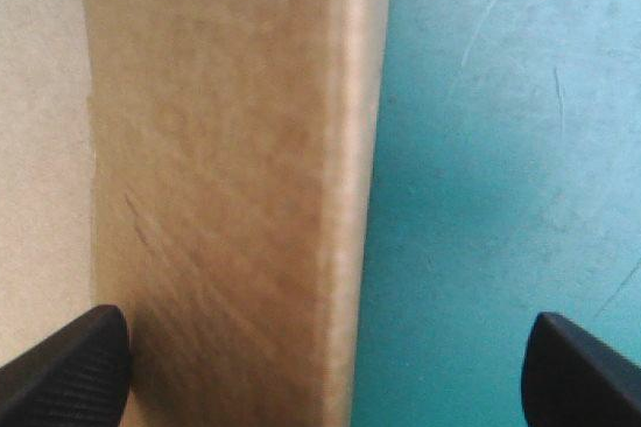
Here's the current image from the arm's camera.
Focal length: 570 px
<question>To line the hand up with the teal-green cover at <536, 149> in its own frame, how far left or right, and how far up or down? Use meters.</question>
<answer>Move 0.058 meters to the right and 0.029 meters up.</answer>
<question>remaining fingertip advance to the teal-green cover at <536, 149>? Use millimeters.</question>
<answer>Around 51 millimeters to go.</answer>
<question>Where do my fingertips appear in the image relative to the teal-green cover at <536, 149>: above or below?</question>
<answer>In the image, the fingertips are below the teal-green cover at <536, 149>.</answer>
